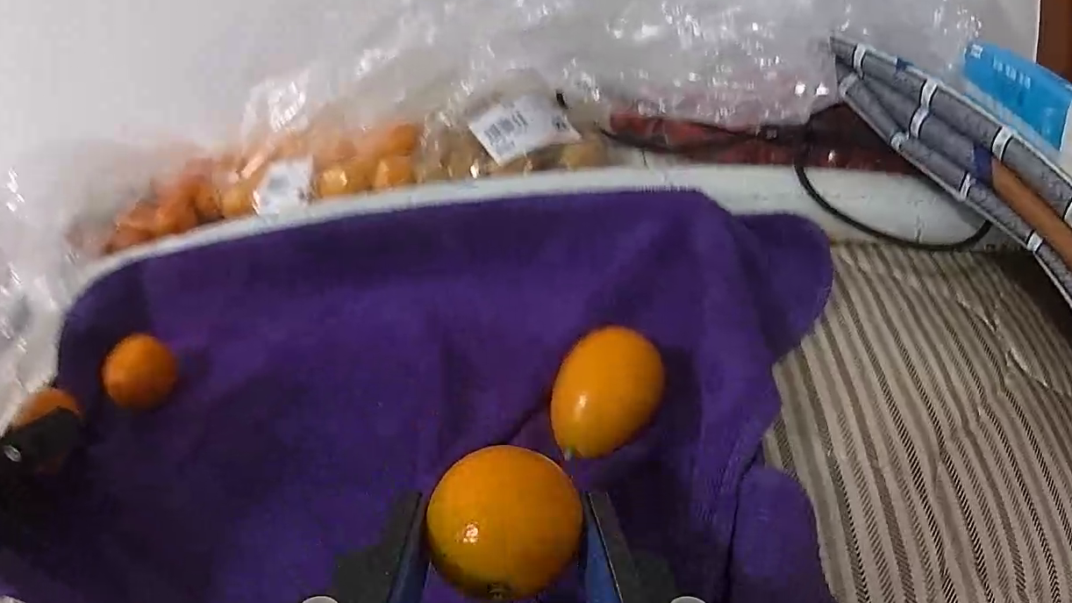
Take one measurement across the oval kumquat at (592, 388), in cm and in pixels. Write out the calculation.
Real span: about 3.2 cm
Edge pixels: (559, 368), (649, 422)
Apparent span = sqrt((649 - 559)^2 + (422 - 368)^2) = 105 px
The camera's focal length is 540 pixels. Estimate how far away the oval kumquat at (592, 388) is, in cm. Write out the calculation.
Depth = focal length * real span / apparent span = 540 * 3.2 / 105 = 16.5 cm
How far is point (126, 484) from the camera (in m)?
0.20
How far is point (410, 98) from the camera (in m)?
0.32
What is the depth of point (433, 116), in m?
0.31
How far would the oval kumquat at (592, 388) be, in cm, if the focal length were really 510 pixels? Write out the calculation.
Depth = focal length * real span / apparent span = 510 * 3.2 / 105 = 15.5 cm
